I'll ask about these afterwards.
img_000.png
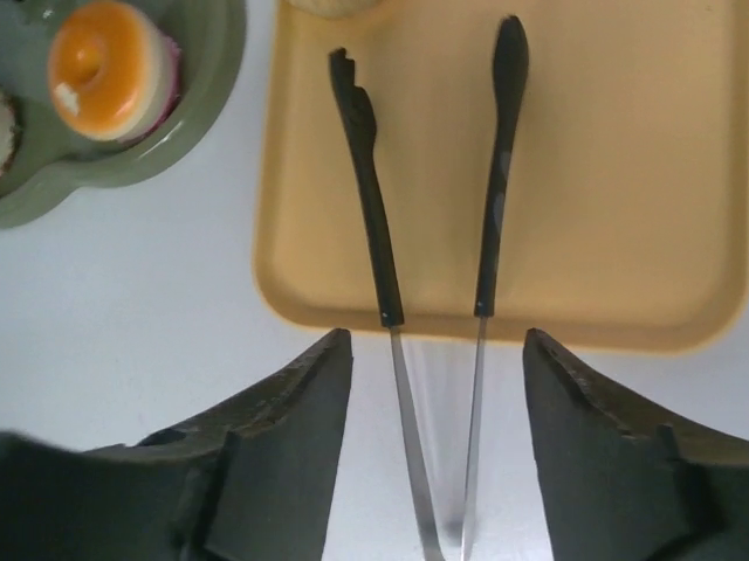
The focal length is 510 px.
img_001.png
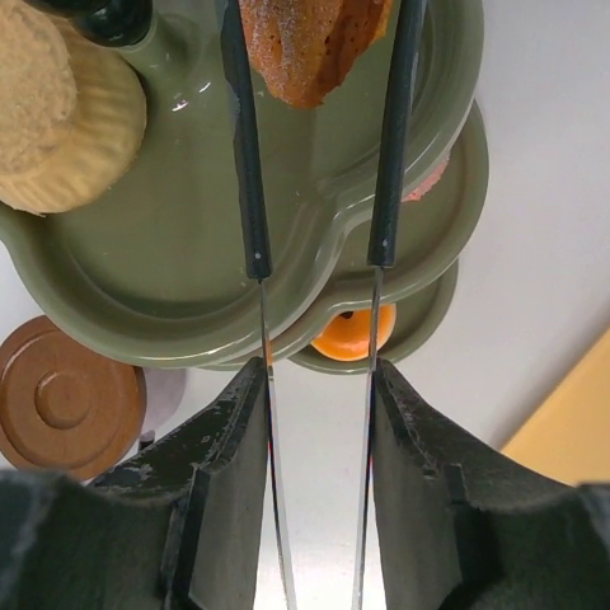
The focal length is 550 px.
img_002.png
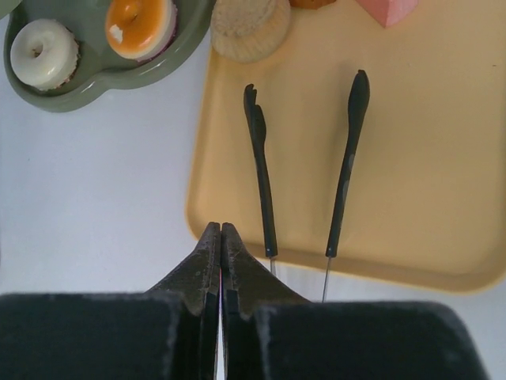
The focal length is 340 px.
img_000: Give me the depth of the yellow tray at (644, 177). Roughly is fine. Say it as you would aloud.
Twenty-two centimetres.

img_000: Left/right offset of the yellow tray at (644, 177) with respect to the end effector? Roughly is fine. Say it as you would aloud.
Nine centimetres right.

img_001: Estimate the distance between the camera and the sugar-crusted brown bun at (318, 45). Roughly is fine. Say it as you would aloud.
Thirteen centimetres.

